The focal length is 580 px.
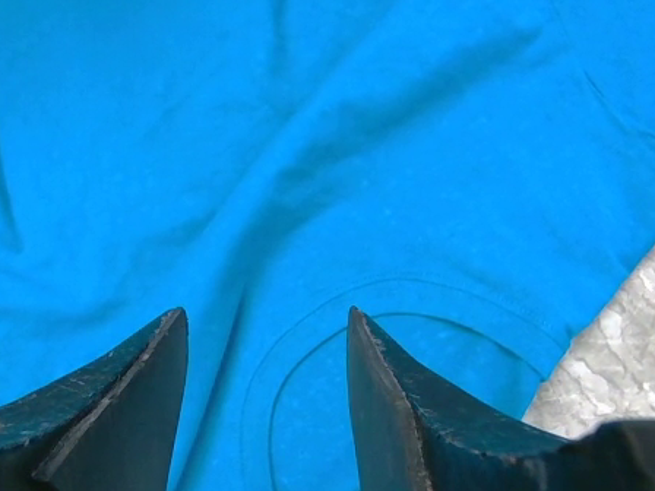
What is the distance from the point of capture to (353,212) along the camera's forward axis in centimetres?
31.1

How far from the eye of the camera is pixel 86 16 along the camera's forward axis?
336 mm

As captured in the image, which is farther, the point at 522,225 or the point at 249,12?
the point at 249,12

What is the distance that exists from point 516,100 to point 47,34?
27.5cm

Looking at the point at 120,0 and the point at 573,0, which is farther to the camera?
the point at 120,0

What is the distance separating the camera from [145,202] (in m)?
0.32

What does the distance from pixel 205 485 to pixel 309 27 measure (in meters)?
0.26

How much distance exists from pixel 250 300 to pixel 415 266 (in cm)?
8.9

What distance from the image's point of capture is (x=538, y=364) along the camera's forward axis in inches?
11.03

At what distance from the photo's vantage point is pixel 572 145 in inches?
12.03

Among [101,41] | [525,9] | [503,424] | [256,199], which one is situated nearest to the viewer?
[503,424]

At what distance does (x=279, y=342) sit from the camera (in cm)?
30.4

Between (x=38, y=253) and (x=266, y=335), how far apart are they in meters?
0.14

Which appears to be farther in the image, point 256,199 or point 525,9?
point 525,9

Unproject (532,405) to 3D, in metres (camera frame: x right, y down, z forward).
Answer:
(0.103, 0.080, 0.295)

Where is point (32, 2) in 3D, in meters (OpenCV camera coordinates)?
(-0.181, -0.150, 0.340)

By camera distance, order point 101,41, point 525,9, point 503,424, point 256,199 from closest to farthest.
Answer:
point 503,424
point 256,199
point 525,9
point 101,41

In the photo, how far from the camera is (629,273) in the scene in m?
0.29

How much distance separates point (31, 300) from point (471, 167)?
254mm

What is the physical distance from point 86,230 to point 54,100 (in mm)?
83

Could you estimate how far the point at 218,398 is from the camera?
30.2 centimetres

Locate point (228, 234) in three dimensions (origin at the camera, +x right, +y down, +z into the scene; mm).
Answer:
(-50, -6, 289)

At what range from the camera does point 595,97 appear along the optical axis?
30.8 cm
